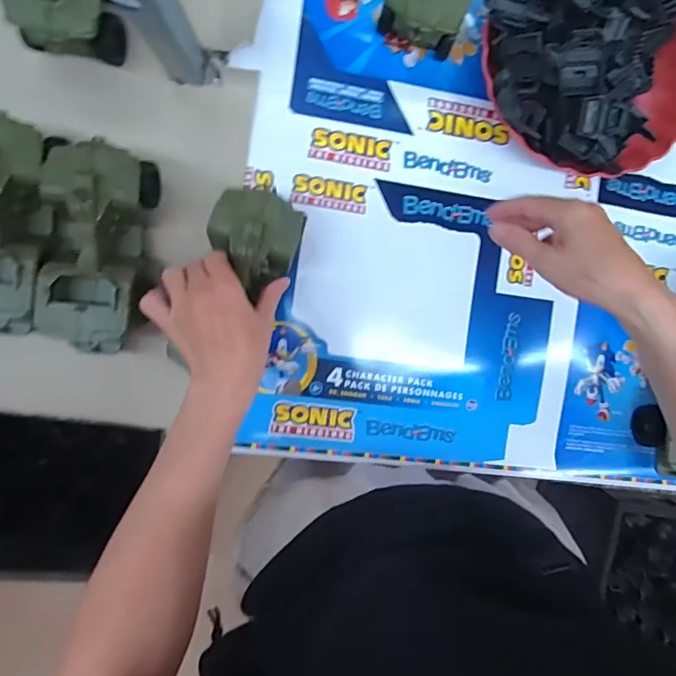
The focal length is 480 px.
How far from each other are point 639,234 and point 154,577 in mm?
568

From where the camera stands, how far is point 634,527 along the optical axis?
3.455ft

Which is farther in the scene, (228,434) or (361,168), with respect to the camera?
(361,168)

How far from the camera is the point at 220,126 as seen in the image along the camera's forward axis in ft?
1.670

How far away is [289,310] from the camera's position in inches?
20.32

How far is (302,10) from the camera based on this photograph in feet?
1.578

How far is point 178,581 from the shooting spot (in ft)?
1.102

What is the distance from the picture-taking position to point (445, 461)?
21.29 inches

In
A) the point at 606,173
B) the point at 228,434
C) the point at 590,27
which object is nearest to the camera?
the point at 228,434

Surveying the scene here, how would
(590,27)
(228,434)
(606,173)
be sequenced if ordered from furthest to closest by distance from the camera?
(606,173), (590,27), (228,434)

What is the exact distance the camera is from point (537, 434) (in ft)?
1.779

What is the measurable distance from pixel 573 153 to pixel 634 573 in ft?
3.410

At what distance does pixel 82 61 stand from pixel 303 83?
8.50 inches

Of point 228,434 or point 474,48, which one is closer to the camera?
point 228,434

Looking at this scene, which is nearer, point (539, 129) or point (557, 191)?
point (539, 129)

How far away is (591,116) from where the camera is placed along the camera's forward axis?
1.453 feet

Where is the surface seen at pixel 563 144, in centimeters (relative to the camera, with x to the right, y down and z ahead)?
(23.0, -19.9, 45.9)

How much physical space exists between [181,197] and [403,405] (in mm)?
326

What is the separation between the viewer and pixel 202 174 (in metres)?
0.523

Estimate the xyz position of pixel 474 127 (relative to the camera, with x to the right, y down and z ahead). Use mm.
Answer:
(151, -232, 502)

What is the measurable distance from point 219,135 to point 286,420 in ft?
1.018

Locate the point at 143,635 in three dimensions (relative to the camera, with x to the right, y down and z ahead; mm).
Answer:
(-113, 175, 314)

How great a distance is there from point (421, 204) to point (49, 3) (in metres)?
0.373
